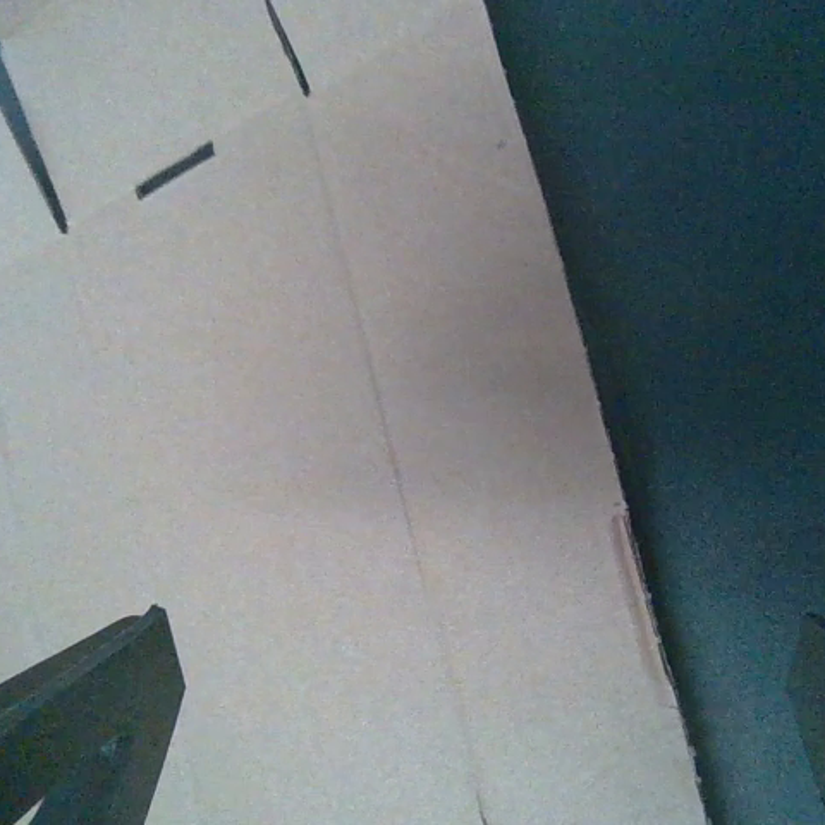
- finger alignment to the cardboard at (294, 408): Left 4.7 cm, up 0.0 cm.
- depth of the cardboard at (294, 408): 16.7 cm.
